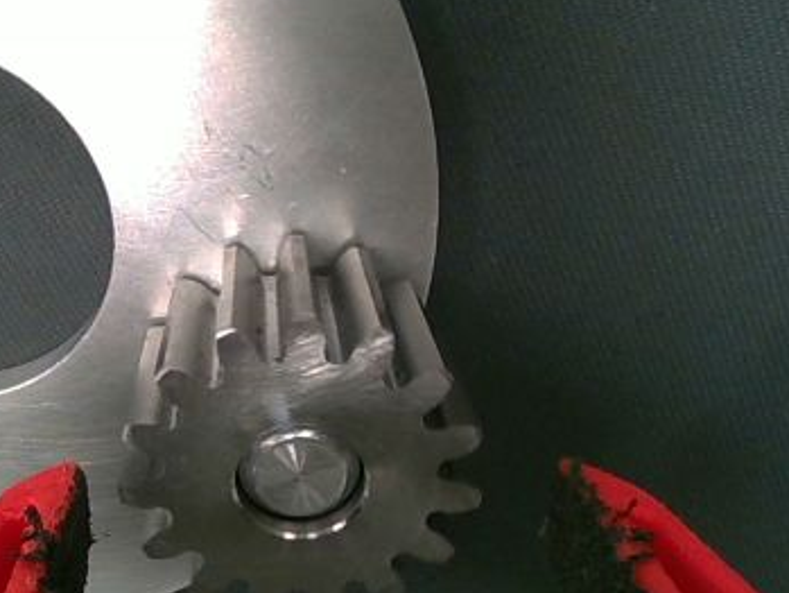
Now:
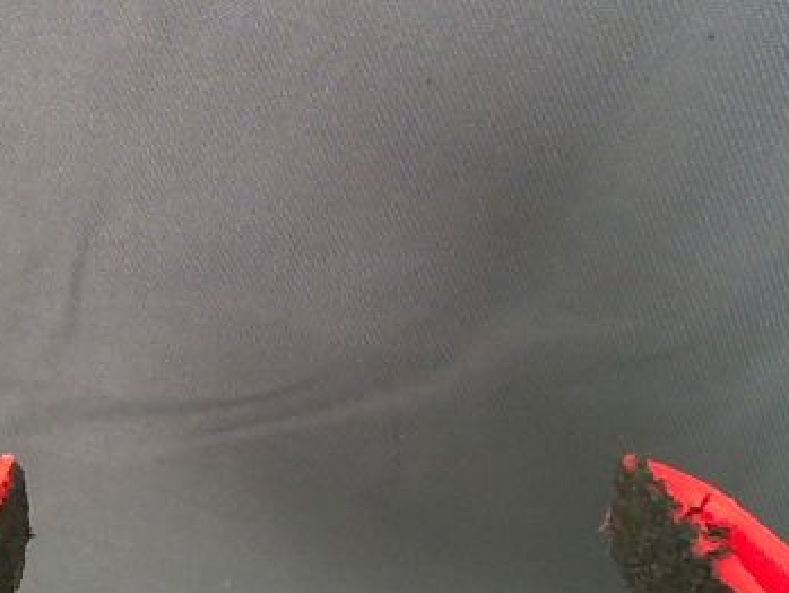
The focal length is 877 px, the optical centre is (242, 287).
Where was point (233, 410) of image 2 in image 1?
out of view
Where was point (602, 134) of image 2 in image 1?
out of view
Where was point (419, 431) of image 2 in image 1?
out of view
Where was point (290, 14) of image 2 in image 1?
out of view
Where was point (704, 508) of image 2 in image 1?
on the gripper
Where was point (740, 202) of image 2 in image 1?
out of view
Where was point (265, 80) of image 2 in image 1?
out of view
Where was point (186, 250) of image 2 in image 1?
out of view
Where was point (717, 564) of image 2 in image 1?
on the gripper
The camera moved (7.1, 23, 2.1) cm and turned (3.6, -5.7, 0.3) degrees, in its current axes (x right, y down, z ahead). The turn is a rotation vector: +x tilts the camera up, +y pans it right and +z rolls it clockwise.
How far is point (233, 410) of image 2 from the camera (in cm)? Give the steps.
Same point in image 1: out of view, so can't triangulate
Depth ≈ 19.1 cm
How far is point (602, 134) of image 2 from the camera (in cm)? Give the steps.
Same point in image 1: out of view, so can't triangulate
Depth ≈ 16.3 cm
